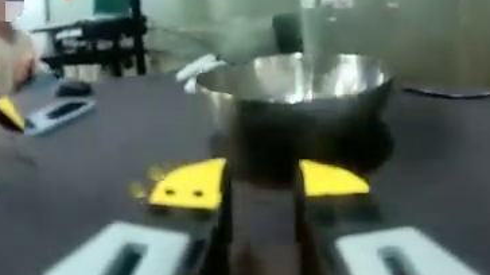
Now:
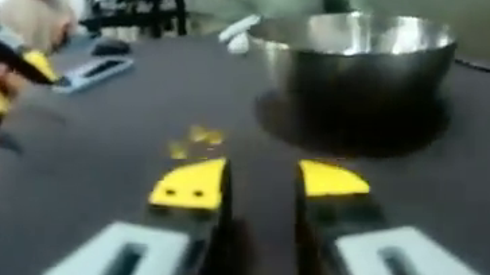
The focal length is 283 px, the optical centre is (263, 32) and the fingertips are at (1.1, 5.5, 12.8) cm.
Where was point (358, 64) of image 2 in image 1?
[298, 109]
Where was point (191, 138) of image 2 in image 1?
[151, 178]
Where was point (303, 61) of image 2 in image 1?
[245, 110]
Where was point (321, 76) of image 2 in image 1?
[263, 121]
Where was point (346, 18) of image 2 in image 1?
[290, 60]
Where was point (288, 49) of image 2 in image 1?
[232, 98]
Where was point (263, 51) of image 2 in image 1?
[209, 100]
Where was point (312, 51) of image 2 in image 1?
[255, 100]
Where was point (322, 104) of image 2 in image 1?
[262, 146]
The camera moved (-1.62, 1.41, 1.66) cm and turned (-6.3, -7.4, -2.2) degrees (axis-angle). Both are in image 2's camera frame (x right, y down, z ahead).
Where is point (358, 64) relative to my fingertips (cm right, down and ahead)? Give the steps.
Same point in image 1: (298, 109)
Lens distortion: too large to triangulate
Estimated depth ~ 16.7 cm
Right of the camera ~ 5.9 cm
Down from the camera ~ 2.0 cm
Offset = (right, down, depth) - fingertips = (5.9, 2.0, 16.7) - (1.1, 5.5, 12.8) = (4.8, -3.5, 3.9) cm
Would the fingertips close on that exact spot? no
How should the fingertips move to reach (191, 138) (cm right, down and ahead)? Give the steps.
Same point in image 1: (151, 178)
Lens distortion: too large to triangulate
Estimated depth ~ 23.6 cm
Right of the camera ~ -6.4 cm
Down from the camera ~ 9.6 cm
Offset = (right, down, depth) - fingertips = (-6.4, 9.6, 23.6) - (1.1, 5.5, 12.8) = (-7.5, 4.1, 10.8) cm
Would the fingertips close on that exact spot? no
